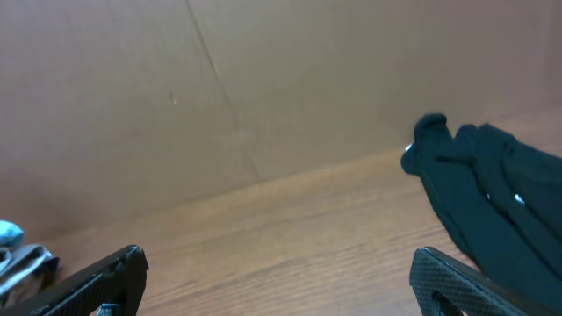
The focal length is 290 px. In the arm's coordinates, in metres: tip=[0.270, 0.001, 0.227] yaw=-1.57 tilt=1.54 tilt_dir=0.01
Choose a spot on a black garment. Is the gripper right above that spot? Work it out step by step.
Black garment: at (500, 233)
Going straight down, the gripper lands: below the picture
Error right in the picture ≈ 0.197 m
Error up in the picture ≈ 0.181 m
Picture right, in the arm's axes = (cos(yaw), sin(yaw)) = (cos(-1.57), sin(-1.57)) = (0.001, -1.000)
Picture up, in the arm's axes = (-sin(yaw), cos(yaw)) = (1.000, 0.001)
Move = error right * picture right + error up * picture up = 0.197 * (0.001, -1.000) + 0.181 * (1.000, 0.001) = (0.181, -0.197) m
Goal = tip + move = (0.270, 0.001) + (0.181, -0.197) = (0.451, -0.196) m
Distance to move = sqrt(0.181^2 + (-0.197)^2) = 0.268 m
Lined up (within 0.02 m)? 0.268 >= 0.02, so no
